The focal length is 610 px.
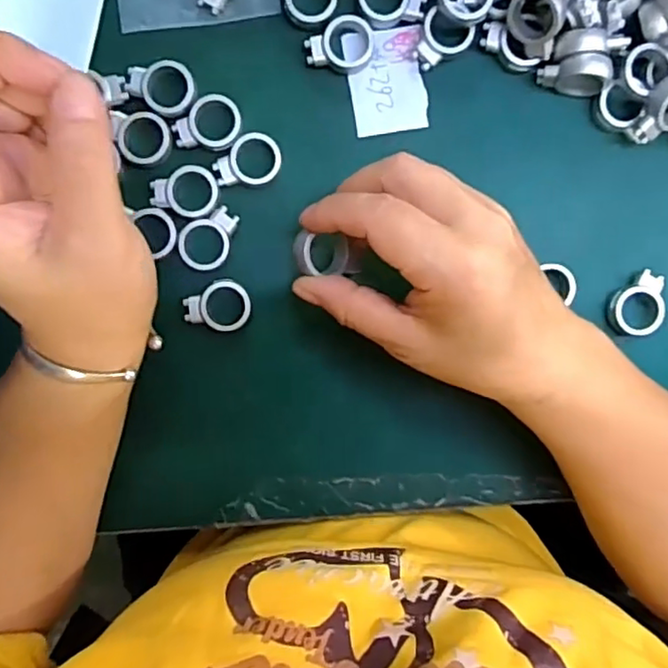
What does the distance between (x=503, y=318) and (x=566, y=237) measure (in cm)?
12.3

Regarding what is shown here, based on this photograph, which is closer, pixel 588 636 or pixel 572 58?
pixel 588 636

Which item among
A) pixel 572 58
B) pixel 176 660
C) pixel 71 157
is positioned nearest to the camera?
pixel 71 157

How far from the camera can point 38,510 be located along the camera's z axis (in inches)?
10.42

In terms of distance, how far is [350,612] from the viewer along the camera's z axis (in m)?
0.253

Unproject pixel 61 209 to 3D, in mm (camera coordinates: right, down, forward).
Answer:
(-87, -40, 193)

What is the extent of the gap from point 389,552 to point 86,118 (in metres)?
0.222

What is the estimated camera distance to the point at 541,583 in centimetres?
27.3

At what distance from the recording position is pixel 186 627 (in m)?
0.230

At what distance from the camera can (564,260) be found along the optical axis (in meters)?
0.330

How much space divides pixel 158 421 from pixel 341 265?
0.128 meters

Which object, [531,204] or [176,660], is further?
[531,204]

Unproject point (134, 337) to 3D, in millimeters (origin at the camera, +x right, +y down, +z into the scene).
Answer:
(-78, 1, 238)

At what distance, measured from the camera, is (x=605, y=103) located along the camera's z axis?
1.022ft

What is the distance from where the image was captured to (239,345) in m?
0.318

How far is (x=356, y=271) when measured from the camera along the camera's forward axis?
0.286 meters

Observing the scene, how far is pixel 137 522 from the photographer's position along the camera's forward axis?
1.040 ft

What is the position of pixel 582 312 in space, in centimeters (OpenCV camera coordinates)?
(13.1, -1.1, 32.5)

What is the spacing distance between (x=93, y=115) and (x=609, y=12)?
0.788ft

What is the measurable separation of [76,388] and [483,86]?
0.812ft

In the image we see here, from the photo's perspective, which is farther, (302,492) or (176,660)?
(302,492)

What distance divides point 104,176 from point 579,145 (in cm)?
24.6

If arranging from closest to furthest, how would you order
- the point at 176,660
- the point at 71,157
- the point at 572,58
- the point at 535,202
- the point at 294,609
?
the point at 71,157, the point at 176,660, the point at 294,609, the point at 572,58, the point at 535,202
